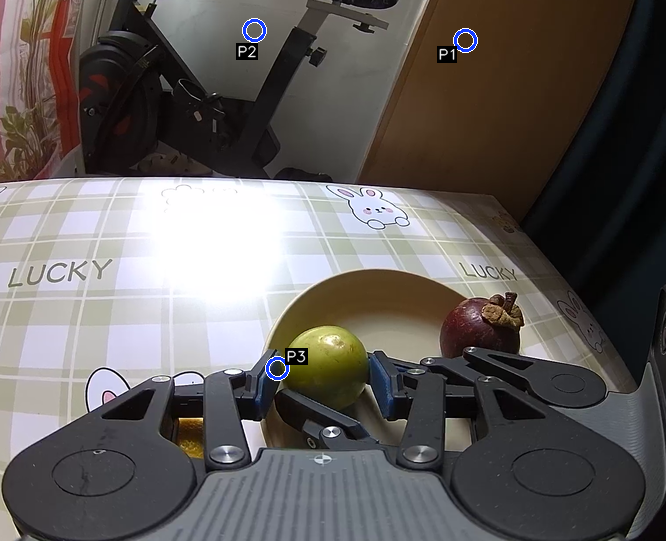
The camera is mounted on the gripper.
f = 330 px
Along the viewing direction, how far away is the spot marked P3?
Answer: Depth: 134 mm.
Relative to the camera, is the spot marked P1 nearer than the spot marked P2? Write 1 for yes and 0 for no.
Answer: 1
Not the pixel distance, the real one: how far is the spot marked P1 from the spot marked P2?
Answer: Roughly 831 mm.
